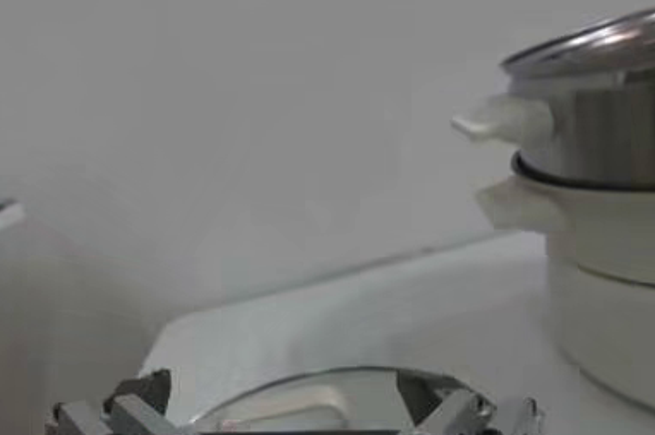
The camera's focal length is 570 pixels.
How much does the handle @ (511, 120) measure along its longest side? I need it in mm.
59 mm.
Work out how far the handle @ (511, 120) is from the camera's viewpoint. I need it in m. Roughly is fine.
0.33 m.
